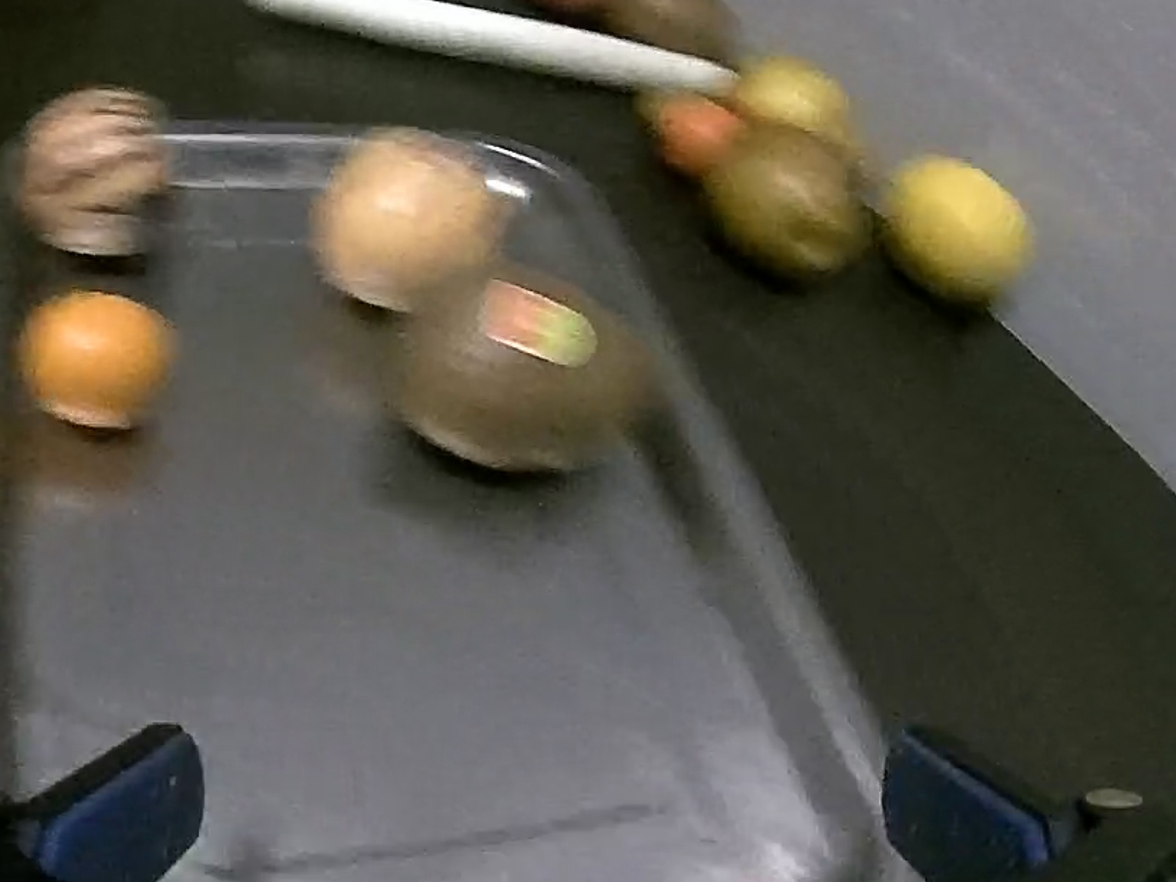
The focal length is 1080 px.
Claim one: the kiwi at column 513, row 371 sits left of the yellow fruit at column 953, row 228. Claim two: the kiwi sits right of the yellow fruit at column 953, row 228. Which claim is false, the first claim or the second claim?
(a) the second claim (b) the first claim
a
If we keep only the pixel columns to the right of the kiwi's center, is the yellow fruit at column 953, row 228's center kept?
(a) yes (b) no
a
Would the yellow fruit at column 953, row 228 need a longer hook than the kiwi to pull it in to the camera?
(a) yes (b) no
a
